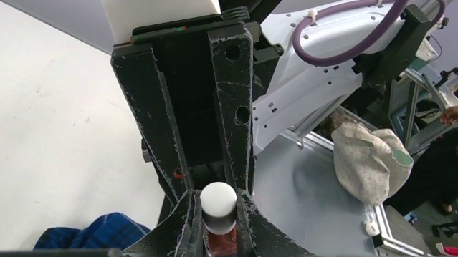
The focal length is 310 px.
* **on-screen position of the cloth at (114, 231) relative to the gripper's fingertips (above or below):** Below.
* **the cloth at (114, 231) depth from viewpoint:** 38.7 centimetres.
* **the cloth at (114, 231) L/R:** Left.
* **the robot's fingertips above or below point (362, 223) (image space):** Above.
